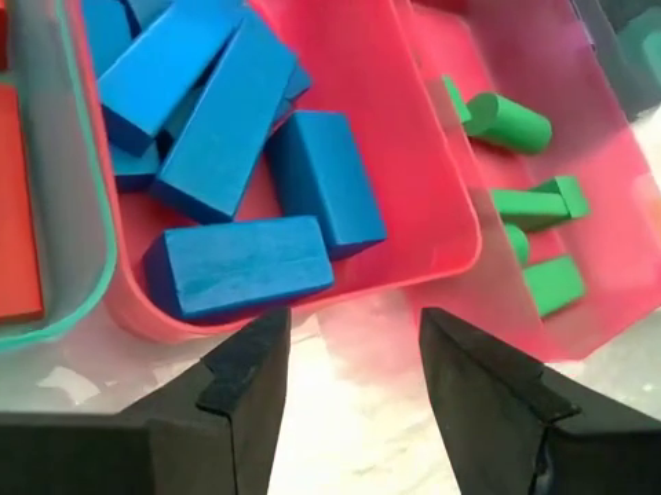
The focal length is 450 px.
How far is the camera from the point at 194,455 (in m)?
0.047

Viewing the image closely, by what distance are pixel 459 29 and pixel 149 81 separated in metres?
0.280

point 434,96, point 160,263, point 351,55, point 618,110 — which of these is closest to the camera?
point 160,263

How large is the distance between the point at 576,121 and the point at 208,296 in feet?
0.952

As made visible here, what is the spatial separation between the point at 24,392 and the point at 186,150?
9.4 cm

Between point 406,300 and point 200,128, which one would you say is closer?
point 200,128

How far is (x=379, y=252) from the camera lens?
0.201 m

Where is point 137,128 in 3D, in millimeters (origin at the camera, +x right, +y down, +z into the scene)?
(-64, -40, 144)

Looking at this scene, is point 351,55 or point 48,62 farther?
point 351,55

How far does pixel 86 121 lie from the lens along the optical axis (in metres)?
0.099

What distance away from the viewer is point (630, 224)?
0.300 m

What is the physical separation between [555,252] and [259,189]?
0.746ft

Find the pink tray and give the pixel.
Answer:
[408, 268]

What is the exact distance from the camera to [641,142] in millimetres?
302

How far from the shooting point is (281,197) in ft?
0.657

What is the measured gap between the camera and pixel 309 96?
226 millimetres

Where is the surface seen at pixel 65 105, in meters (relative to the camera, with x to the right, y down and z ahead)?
(-0.066, -0.035, 0.106)

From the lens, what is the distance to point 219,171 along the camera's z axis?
158 mm
